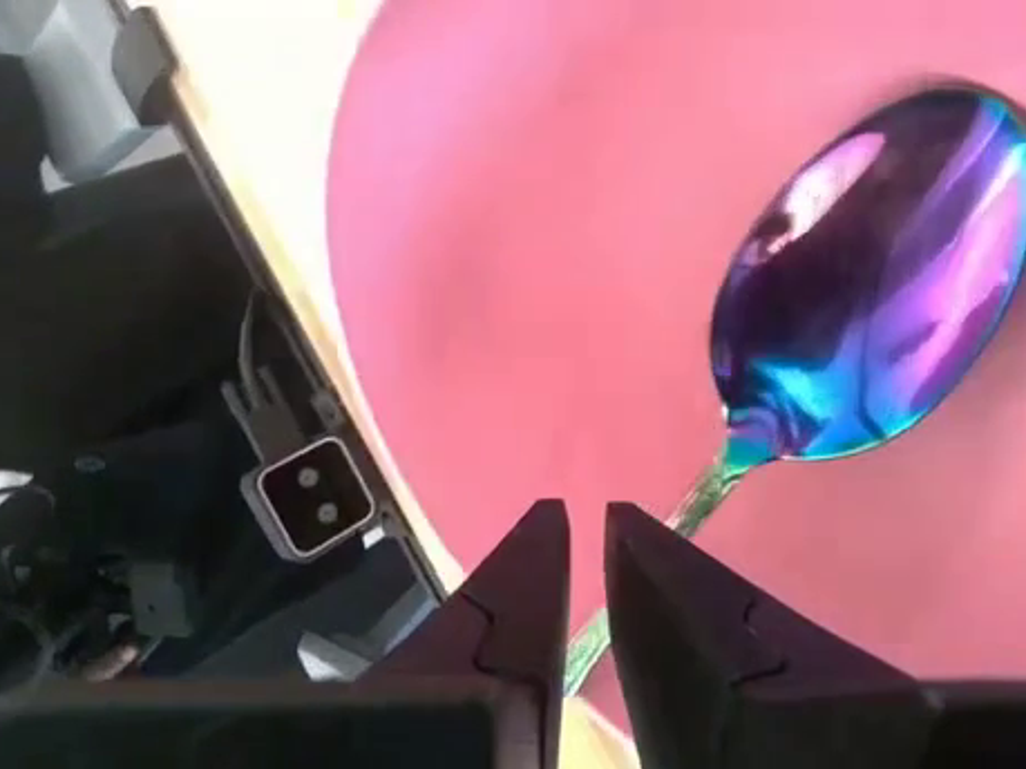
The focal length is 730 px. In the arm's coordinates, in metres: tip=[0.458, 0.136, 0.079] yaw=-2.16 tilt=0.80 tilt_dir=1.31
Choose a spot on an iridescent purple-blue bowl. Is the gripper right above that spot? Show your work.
Iridescent purple-blue bowl: pixel (875, 293)
Where the gripper would land: (801, 367)
Gap right in the picture ≈ 0.016 m
Gap up in the picture ≈ 0.029 m
Picture right, in the arm's axes = (cos(yaw), sin(yaw)) = (cos(-2.16), sin(-2.16)) = (-0.556, -0.831)
Picture up, in the arm's axes = (-sin(yaw), cos(yaw)) = (0.831, -0.556)
Move = gap right × picture right + gap up × picture up = 0.016 × (-0.556, -0.831) + 0.029 × (0.831, -0.556) = (0.015, -0.029) m
New position = tip + move = (0.458, 0.136) + (0.015, -0.029) = (0.473, 0.107) m
Length of the move = √(0.015² + (-0.029)²) = 0.033 m
Lined up (within 0.02 m)? 0.033 ≥ 0.02, so no
